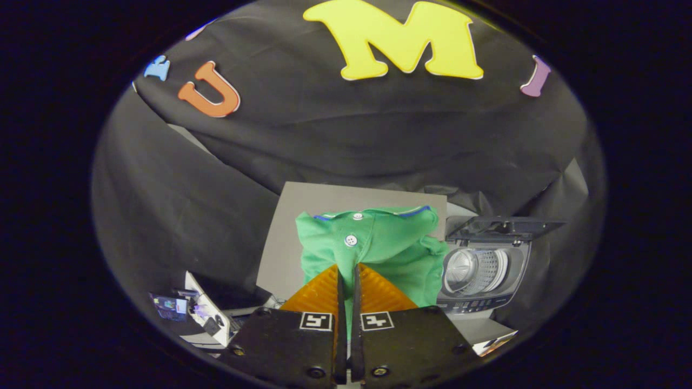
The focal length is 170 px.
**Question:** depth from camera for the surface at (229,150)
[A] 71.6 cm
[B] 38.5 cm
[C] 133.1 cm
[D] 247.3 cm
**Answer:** A

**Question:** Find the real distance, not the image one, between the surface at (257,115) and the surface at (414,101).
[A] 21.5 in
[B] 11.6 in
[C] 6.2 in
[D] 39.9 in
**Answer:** A

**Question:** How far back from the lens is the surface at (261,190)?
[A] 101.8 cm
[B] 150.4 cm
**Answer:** A

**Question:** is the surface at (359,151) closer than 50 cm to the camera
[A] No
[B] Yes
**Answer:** A

